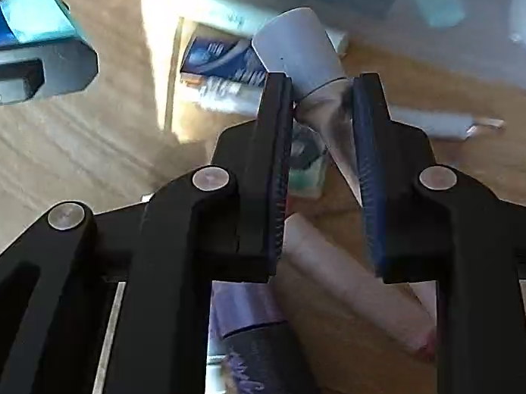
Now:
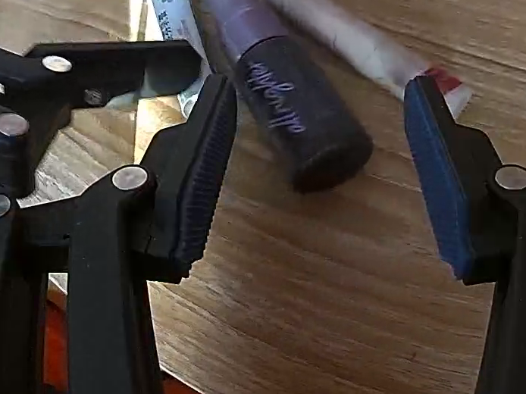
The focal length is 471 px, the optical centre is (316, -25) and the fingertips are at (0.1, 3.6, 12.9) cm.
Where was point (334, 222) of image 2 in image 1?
out of view
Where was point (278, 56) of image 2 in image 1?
[255, 350]
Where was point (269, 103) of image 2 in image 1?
out of view
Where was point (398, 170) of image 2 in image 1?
out of view
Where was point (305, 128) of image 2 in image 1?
out of view
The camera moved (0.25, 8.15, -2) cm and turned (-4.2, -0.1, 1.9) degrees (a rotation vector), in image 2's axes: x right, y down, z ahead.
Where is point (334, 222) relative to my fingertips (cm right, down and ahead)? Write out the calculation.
Same point in image 1: out of view, so can't triangulate
Estimated depth ≈ 12.4 cm
Right of the camera ≈ 0.5 cm
Down from the camera ≈ 7.2 cm
From the fingertips = (right, down, depth) - fingertips = (0.5, 7.2, 12.4) - (0.1, 3.6, 12.9) = (0.4, 3.6, -0.5) cm
Would closing now pinch that exact spot? no
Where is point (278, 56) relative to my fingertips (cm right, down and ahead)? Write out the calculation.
Same point in image 1: (255, 350)
Lens distortion: too large to triangulate
Estimated depth ≈ 13.9 cm
Right of the camera = (x - centre x) · depth / focal length = (278 - 316) · 13.9 / 471 = -1.1 cm
Down from the camera = (y - centre y) · depth / focal length = (56 - (-25)) · 13.9 / 471 = 2.4 cm
From the fingertips = (right, down, depth) - fingertips = (-1.1, 2.4, 13.9) - (0.1, 3.6, 12.9) = (-1.2, -1.2, 1.0) cm
Would closing now pinch that exact spot? maybe
